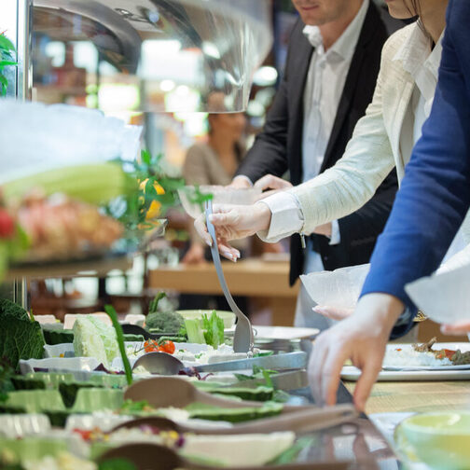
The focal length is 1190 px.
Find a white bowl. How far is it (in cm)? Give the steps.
Location: (217, 197)
Edge pixels: (180, 199), (260, 193)
Apparent size = √((260 - 180)² + (199 - 193)²) = 80 px
Real size ≈ 15.2 cm
Depth = focal length × real size / apparent size = 1190 × 15.2 / 80 = 226.1 cm
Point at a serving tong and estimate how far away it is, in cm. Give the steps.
Location: (177, 366)
Edge pixels: (132, 367), (306, 362)
Apparent size = √((306 - 132)² + (367 - 362)²) = 174 px
Real size ≈ 26.0 cm
Depth = focal length × real size / apparent size = 1190 × 26.0 / 174 = 177.8 cm
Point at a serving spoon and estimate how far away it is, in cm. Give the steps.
Location: (258, 426)
Edge pixels: (111, 432), (355, 417)
Apparent size = √((355 - 111)² + (432 - 417)²) = 244 px
Real size ≈ 28.2 cm
Depth = focal length × real size / apparent size = 1190 × 28.2 / 244 = 137.5 cm
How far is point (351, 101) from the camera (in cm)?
284.6
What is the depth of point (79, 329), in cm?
189.2
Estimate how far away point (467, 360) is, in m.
2.073
